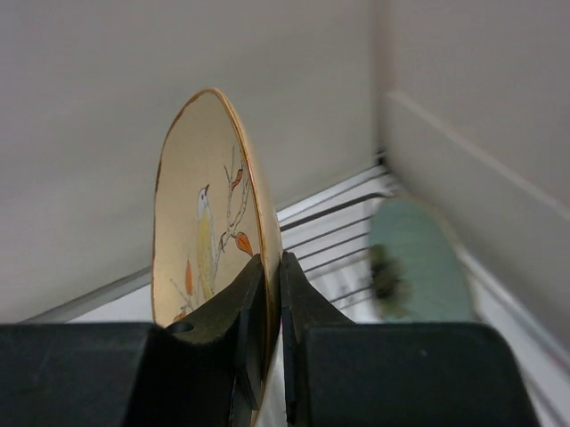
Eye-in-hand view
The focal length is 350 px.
Calculate the distance from pixel (156, 414) to pixel (115, 12).
a) 12 centimeters b) 24 centimeters c) 45 centimeters d) 86 centimeters
c) 45 centimeters
Compute the depth of pixel (268, 55) in camera coordinates.
a) 77 centimeters b) 47 centimeters
b) 47 centimeters
please estimate depth for pixel (311, 205)
a) 113 centimeters b) 65 centimeters
b) 65 centimeters
Pixel (115, 12) vs pixel (234, 405), which is nearer the lens?
a) pixel (234, 405) b) pixel (115, 12)
a) pixel (234, 405)
